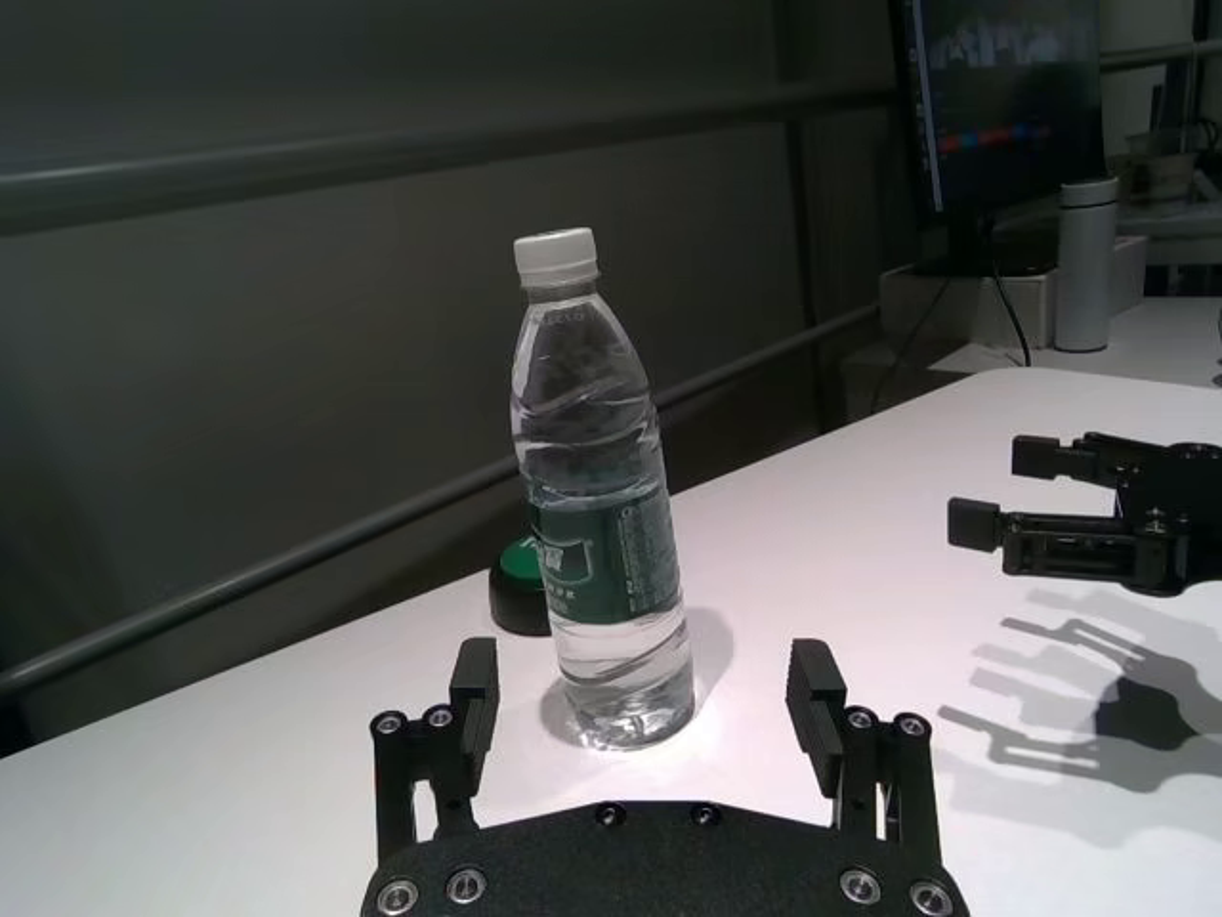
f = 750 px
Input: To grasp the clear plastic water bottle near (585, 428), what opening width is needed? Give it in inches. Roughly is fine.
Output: 2 in
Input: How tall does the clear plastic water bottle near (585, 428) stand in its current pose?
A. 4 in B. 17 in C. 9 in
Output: C
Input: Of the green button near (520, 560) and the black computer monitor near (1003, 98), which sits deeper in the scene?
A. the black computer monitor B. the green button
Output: A
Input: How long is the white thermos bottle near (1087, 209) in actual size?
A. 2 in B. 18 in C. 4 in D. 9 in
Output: D
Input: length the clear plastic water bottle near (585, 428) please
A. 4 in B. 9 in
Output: B
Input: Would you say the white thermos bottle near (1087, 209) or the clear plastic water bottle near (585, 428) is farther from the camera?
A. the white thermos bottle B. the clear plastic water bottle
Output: A
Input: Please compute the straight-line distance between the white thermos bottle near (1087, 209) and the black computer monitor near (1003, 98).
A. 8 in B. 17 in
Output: A
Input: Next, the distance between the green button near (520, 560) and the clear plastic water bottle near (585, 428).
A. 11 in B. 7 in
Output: B
